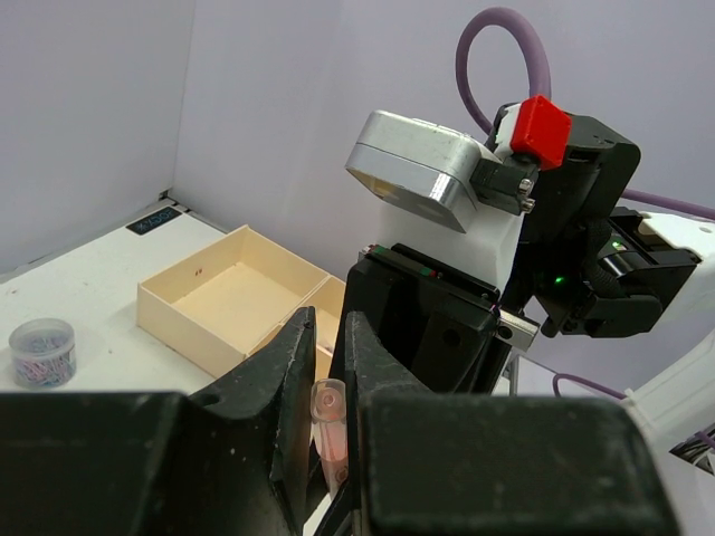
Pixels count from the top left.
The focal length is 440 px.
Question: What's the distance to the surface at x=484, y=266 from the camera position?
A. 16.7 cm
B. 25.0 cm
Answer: A. 16.7 cm

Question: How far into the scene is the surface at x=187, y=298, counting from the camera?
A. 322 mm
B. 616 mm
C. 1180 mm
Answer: B. 616 mm

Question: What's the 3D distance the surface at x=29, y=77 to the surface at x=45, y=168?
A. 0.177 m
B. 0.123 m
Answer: B. 0.123 m

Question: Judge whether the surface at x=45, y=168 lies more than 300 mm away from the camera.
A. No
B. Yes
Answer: B. Yes

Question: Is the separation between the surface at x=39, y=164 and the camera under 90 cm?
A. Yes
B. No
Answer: A. Yes

